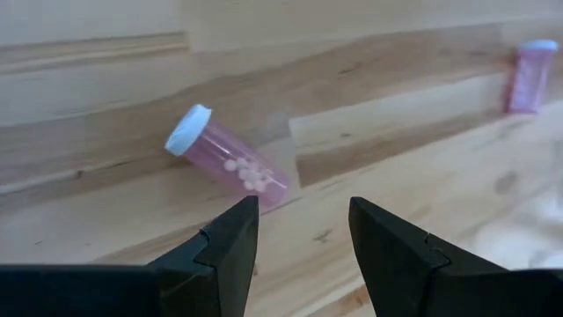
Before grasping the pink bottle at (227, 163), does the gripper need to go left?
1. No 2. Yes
2
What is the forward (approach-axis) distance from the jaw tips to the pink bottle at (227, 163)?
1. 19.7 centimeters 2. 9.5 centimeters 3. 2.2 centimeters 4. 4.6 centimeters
4
